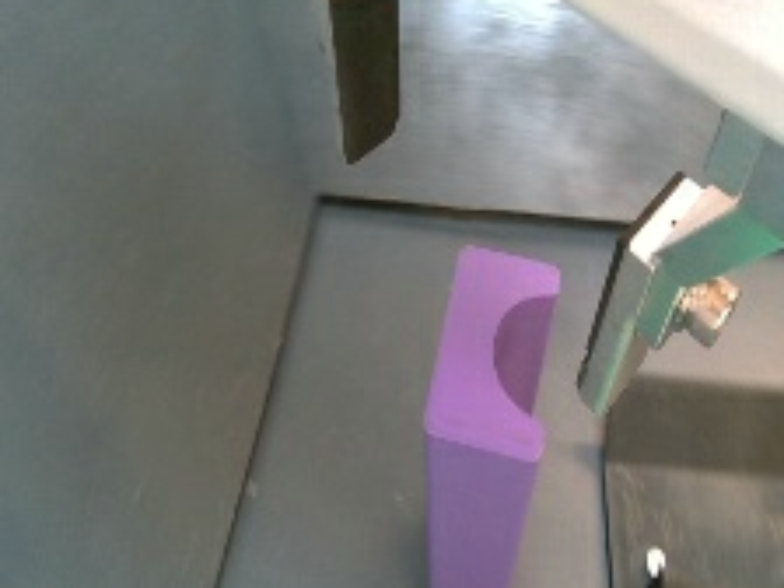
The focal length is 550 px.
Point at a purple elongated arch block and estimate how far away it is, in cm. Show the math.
Pixel: (484, 439)
Endpoints: (430, 438), (541, 448)
Span in the image = √((541 − 430)² + (448 − 438)²) = 111 px
Actual span ≈ 3.3 cm
Depth = focal length × actual span ÷ span in the image = 550 × 3.3 ÷ 111 = 16.4 cm
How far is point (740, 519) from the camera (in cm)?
30.2
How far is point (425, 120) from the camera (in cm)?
40.1
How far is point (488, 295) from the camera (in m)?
0.185
